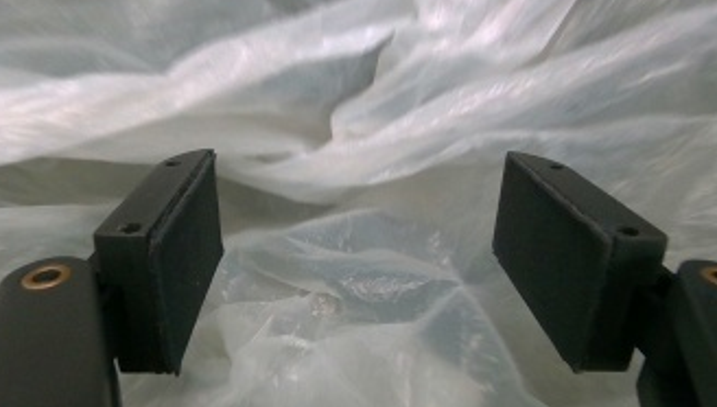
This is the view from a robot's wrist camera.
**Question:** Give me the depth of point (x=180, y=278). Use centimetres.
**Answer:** 8.4

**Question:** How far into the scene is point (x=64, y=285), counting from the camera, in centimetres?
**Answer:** 6.8

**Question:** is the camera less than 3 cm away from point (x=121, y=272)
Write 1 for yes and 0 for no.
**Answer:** 0

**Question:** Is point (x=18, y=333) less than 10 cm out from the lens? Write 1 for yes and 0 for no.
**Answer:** 1

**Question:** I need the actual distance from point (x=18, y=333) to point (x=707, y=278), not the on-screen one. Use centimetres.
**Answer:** 9.7

